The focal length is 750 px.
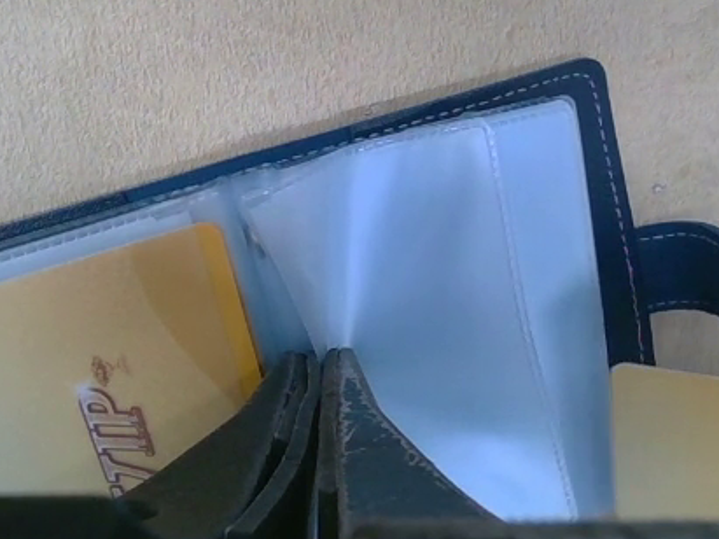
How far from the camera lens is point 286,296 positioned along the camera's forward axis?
0.467 ft

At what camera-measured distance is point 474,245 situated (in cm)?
14.8

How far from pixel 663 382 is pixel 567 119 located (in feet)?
0.182

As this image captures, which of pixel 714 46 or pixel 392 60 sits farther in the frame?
pixel 714 46

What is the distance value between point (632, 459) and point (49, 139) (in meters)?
0.126

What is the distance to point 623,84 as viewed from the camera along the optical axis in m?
0.163

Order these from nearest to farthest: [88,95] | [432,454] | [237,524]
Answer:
[237,524]
[88,95]
[432,454]

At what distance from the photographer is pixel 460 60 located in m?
0.151

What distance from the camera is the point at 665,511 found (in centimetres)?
14.8

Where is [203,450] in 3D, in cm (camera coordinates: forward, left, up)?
(9.3, 1.9, -2.2)

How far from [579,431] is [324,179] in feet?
0.257

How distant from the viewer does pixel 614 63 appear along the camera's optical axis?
0.161 m

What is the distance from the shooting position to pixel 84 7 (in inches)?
5.09

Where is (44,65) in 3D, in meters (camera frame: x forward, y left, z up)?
(0.130, 0.055, 0.036)

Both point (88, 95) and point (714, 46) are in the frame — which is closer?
point (88, 95)

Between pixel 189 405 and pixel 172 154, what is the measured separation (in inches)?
1.83

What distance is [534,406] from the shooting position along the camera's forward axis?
15.9cm

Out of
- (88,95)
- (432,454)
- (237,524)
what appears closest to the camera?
(237,524)

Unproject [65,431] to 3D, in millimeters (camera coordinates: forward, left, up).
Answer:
(136, 53, -29)

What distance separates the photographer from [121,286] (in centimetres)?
13.4

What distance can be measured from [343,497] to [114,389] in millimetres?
73
